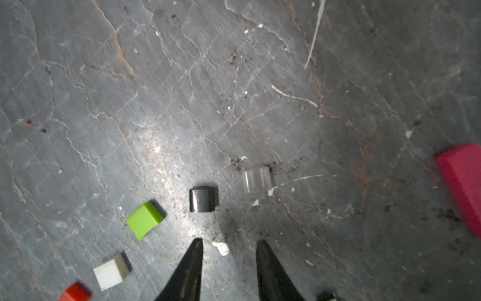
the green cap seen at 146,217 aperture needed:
0.8 in
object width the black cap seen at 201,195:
0.6 in
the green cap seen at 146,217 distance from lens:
4.5 in
